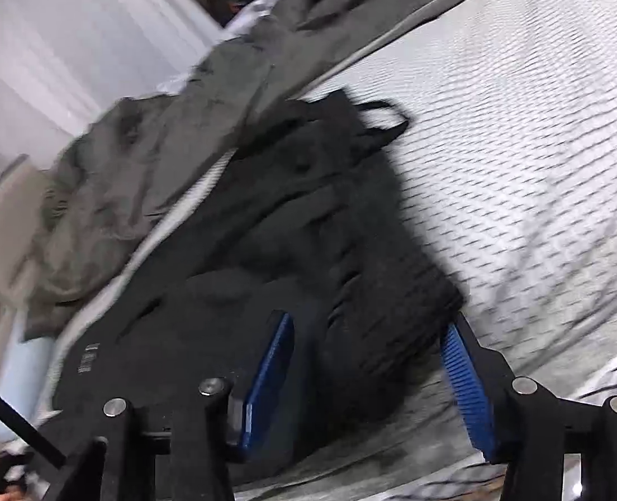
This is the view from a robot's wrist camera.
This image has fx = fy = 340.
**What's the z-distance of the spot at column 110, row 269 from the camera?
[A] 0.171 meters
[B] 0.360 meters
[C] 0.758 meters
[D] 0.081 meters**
C

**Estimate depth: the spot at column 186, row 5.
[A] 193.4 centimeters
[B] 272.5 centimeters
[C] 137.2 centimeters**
C

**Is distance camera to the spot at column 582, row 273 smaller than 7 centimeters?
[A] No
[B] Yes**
A

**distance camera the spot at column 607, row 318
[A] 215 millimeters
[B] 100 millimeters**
B

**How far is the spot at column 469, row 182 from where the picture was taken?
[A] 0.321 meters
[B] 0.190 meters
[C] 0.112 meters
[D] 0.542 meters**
B

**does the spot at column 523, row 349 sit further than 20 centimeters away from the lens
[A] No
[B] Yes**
A

